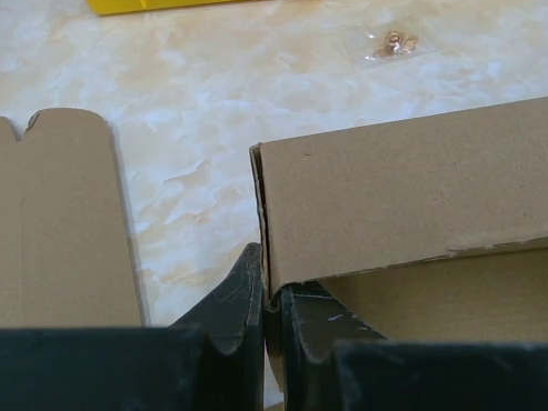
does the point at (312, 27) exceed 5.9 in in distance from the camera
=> Yes.
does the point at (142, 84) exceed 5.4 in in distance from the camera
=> Yes.
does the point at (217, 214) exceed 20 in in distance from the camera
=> No.
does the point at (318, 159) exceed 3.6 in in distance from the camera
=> Yes.
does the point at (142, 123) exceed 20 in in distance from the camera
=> No.
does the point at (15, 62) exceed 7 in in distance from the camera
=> Yes.
